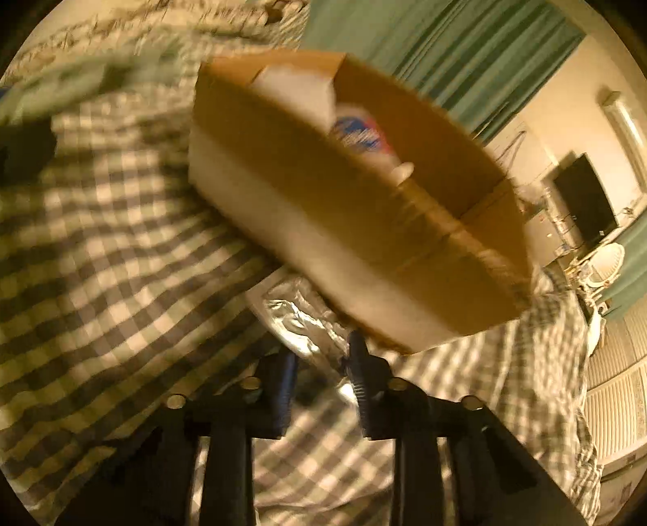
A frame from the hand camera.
So how far away from us is the spot at pixel (228,200) in this picture, in millimeters? Number only. Answer: 143
How far off is the spot at pixel (403,342) from whoever took this picture, in millimeters? Number only. Answer: 157
Along the viewing direction, how far away is the spot at pixel (213,284), in millimeters? Number only. Answer: 145
Estimate the distance from the camera to the spot at pixel (532,321). Report lengths in millimeters. Number only. Answer: 256
Quick one: the spot at pixel (368,384) or the spot at pixel (288,160), which is farther out from the camera? Answer: spot at pixel (288,160)
